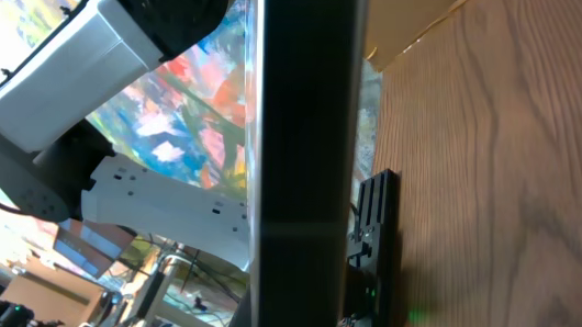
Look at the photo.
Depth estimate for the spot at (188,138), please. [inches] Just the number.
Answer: 47.3
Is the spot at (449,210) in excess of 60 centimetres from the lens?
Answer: no
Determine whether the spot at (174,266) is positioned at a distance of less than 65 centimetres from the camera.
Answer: no
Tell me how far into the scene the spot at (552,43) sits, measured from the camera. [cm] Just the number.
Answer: 44.8
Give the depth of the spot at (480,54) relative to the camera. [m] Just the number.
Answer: 0.553
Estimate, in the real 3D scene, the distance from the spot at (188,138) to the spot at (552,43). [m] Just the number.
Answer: 1.007
